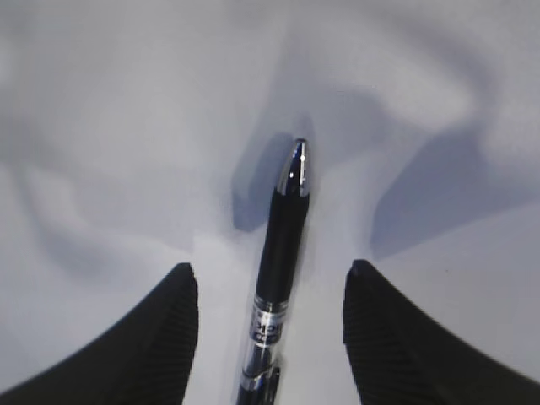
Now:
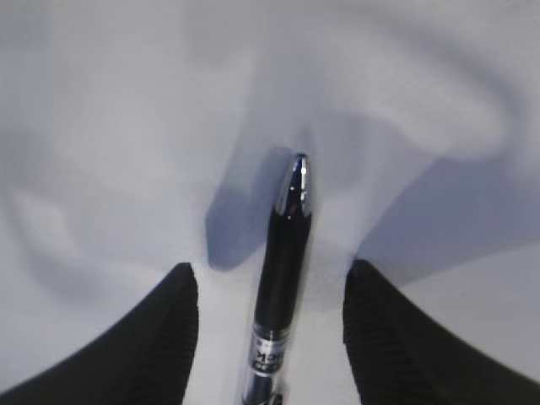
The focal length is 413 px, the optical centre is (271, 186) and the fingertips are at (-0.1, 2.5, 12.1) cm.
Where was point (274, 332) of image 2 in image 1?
[273, 305]
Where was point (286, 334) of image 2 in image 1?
[285, 307]
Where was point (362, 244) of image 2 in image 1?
[363, 219]
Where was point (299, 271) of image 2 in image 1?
[297, 248]
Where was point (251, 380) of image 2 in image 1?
[251, 351]
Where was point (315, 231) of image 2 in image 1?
[312, 212]
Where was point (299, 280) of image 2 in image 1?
[297, 256]
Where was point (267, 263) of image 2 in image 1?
[268, 241]
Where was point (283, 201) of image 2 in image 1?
[284, 184]
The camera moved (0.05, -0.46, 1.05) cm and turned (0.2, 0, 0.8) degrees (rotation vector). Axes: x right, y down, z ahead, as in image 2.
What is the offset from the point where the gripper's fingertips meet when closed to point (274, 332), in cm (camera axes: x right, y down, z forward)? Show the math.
In image 1: (273, 305)
Lens distortion: small
Corrected for the turn = (273, 305) rotated by (-0.2, 0, -0.8) degrees = (275, 307)
Shift in y = 307 - 332 = -25 px
Pixels from centre = 307 - 186 = 121 px
Depth = (focal length · move down - pixels from centre · move ahead) / shift = (413 · (-0.46) - 121 · 1.05) / (-25) = (-189.98 - 127.05) / (-25) = -317.03 / (-25) = 12.7 cm
Right of the camera = (x - centre x) · depth / focal length = (274 - 271) · 12.7 / 413 = 0.1 cm
Down from the camera = (y - centre y) · depth / focal length = (332 - 186) · 12.7 / 413 = 4.5 cm
Offset = (right, down, depth) - fingertips = (0.1, 4.5, 12.7) - (-0.1, 2.5, 12.1) = (0.2, 2.0, 0.6) cm
Between the fingers? no
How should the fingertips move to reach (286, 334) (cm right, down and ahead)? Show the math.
In image 1: (285, 307)
Lens distortion: small
Corrected for the turn = (285, 307) rotated by (-0.2, 0, -0.8) degrees = (287, 308)
Shift in y = 308 - 334 = -26 px
Pixels from centre = 308 - 186 = 122 px
Depth = (focal length · move down - pixels from centre · move ahead) / shift = (413 · (-0.46) - 122 · 1.05) / (-26) = (-189.98 - 128.1) / (-26) = -318.08 / (-26) = 12.2 cm
Right of the camera = (x - centre x) · depth / focal length = (286 - 271) · 12.2 / 413 = 0.4 cm
Down from the camera = (y - centre y) · depth / focal length = (334 - 186) · 12.2 / 413 = 4.4 cm
Offset = (right, down, depth) - fingertips = (0.4, 4.4, 12.2) - (-0.1, 2.5, 12.1) = (0.5, 1.9, 0.1) cm
Between the fingers? maybe
